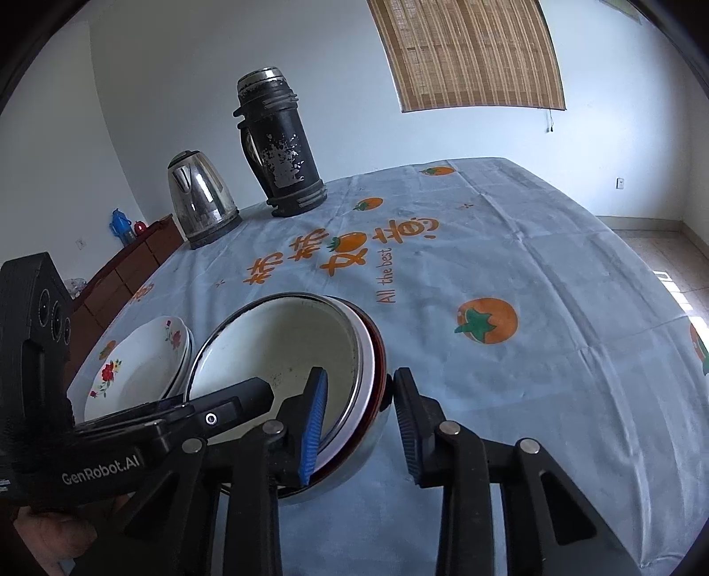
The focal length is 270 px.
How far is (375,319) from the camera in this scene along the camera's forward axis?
243 millimetres

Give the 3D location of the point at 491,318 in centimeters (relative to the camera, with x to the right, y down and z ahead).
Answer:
(11.2, 1.1, 20.7)

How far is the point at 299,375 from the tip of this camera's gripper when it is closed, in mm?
60

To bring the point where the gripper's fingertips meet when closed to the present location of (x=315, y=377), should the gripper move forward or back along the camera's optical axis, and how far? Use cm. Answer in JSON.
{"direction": "back", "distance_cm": 1.9}

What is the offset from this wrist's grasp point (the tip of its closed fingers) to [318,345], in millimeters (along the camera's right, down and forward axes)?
(-25, -12, 35)

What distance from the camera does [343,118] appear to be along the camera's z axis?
1.434 m

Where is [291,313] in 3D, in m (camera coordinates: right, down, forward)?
(-0.041, 0.005, 0.166)

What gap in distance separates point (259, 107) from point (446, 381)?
0.543m

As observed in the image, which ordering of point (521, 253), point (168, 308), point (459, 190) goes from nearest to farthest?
point (521, 253)
point (168, 308)
point (459, 190)

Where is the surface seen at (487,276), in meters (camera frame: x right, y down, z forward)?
(0.129, -0.029, 0.248)

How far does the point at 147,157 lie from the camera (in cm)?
162.4

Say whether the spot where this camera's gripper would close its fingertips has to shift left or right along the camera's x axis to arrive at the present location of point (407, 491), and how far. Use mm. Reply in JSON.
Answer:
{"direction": "right", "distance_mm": 27}

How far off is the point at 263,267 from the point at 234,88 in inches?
72.89

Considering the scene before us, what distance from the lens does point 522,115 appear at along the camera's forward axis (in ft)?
3.953

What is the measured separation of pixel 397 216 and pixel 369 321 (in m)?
0.312

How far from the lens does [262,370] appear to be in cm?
17.6

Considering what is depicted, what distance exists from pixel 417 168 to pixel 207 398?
2.218 feet

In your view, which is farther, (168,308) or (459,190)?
(459,190)

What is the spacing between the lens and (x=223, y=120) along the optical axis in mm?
1457

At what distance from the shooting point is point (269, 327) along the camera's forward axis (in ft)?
0.565

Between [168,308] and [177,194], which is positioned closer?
[168,308]

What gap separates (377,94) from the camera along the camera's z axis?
130.8 cm

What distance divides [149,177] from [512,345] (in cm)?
286.4

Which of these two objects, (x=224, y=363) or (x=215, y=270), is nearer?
(x=224, y=363)

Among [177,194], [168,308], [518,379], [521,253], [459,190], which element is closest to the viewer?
[518,379]

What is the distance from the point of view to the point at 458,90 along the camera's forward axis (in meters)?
1.224

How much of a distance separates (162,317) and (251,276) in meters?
0.146
